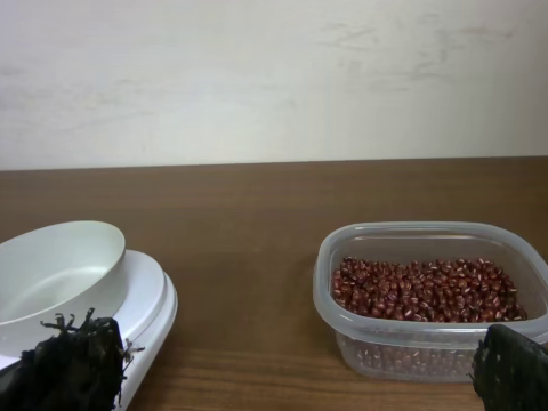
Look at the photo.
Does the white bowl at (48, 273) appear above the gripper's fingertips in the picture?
yes
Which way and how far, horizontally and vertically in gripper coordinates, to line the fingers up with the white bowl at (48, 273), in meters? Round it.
left: 0.23 metres, down: 0.12 metres
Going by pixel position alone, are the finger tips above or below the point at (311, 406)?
above
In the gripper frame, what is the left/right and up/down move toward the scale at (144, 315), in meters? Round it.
left: 0.13 metres, down: 0.13 metres
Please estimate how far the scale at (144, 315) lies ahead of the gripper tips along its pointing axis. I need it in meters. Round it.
0.16 metres
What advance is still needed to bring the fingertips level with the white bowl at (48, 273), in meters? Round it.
0.20 metres
